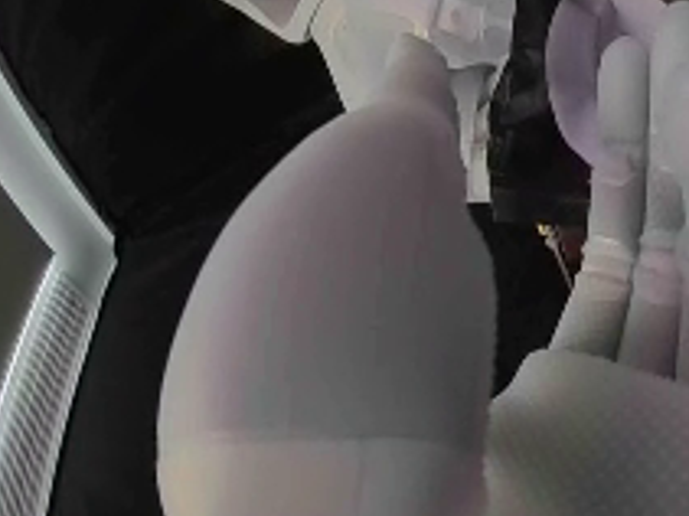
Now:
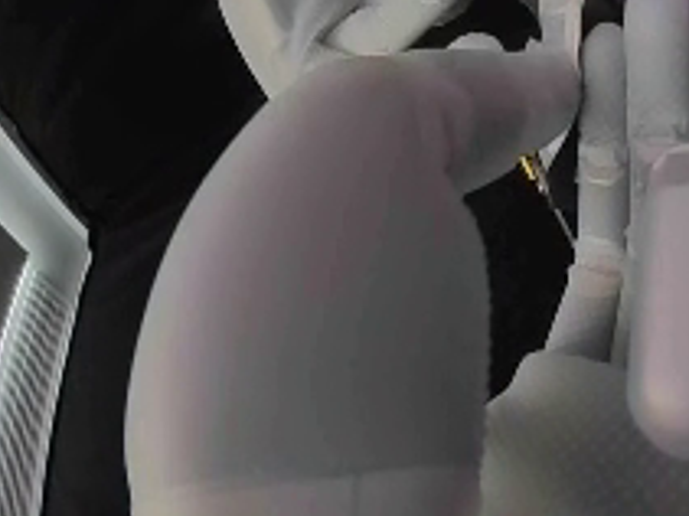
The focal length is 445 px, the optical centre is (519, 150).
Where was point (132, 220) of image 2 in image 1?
[157, 232]
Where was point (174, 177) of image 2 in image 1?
[201, 196]
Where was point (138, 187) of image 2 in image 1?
[166, 201]
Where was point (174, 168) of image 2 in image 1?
[202, 186]
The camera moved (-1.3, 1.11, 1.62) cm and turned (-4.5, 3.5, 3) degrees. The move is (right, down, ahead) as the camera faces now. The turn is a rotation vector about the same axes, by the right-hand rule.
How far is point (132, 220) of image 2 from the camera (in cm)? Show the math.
Same point in image 1: (157, 232)
Lens distortion: too large to triangulate
Depth by eye ≈ 114.7 cm
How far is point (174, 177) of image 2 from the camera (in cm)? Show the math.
Same point in image 1: (201, 196)
Lens distortion: too large to triangulate
Depth by eye ≈ 119.1 cm
